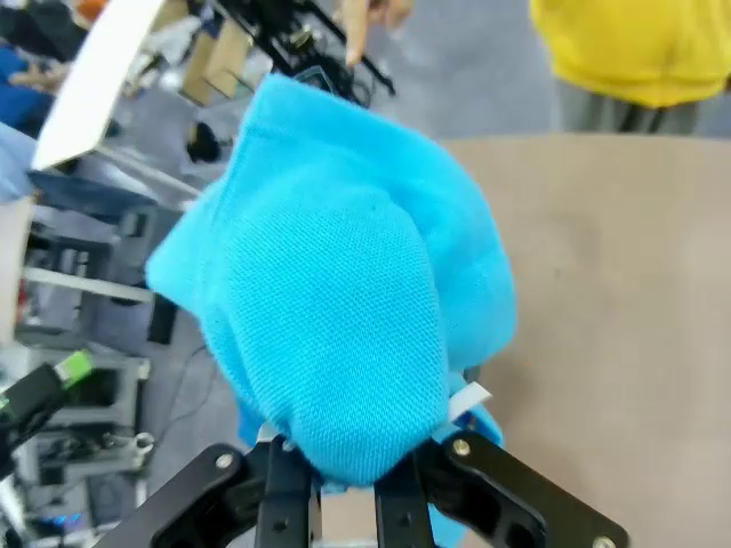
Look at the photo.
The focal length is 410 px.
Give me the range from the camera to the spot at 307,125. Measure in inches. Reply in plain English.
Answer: The camera sees the spot at 307,125 at a depth of 4.2 in.
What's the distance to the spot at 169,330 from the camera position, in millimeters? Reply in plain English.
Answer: Seen from the camera, the spot at 169,330 lies at a depth of 1918 mm.
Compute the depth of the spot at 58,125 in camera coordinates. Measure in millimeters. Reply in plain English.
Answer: The spot at 58,125 sits 1232 mm from the camera.
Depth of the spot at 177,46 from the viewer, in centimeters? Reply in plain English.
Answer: In this image, the depth of the spot at 177,46 is roughly 251.7 cm.
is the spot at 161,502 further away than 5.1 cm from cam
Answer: yes
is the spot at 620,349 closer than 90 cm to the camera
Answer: yes
